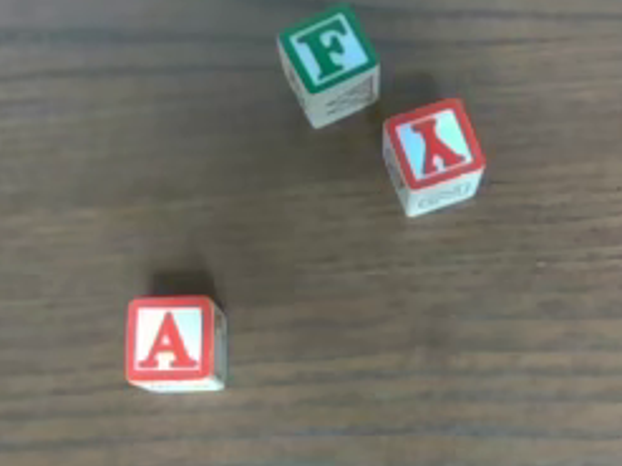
Width of the green-lettered cube @ (328, 51) please. A rough figure will do.
My estimate is 3 cm.
What's the distance from my viewpoint to the green-lettered cube @ (328, 51)? A rough figure will do.
Roughly 31 cm from the viewpoint.
